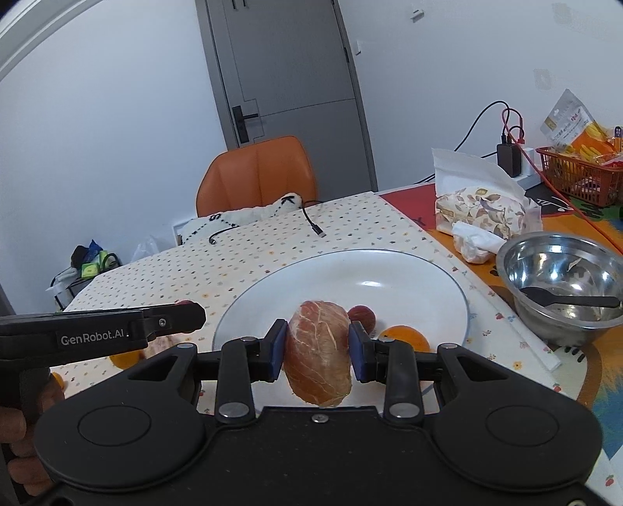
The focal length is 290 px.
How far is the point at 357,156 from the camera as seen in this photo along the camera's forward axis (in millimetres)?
1840

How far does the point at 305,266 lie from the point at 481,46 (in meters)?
0.876

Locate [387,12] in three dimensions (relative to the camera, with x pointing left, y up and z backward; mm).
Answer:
(-313, 1134, -963)

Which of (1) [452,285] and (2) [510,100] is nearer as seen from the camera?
(1) [452,285]

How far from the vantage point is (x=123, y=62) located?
122.6 centimetres

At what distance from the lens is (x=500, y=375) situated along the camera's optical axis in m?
0.065

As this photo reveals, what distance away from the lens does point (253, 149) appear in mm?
1048

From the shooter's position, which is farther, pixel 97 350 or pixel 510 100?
pixel 510 100

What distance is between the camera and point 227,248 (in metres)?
0.523

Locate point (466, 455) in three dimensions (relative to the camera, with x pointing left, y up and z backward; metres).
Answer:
(-0.027, -0.037, -0.039)

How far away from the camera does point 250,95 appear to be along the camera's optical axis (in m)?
1.537

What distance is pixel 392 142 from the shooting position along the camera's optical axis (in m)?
1.481

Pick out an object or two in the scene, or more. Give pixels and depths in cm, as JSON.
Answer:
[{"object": "peeled pink pomelo segment", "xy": [319, 356], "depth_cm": 11.5}]

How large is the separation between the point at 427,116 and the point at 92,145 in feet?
6.566

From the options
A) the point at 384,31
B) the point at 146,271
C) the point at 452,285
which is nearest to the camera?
the point at 452,285

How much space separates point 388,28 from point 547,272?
1363mm

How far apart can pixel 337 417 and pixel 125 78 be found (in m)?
2.110

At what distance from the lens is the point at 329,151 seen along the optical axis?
5.867 feet
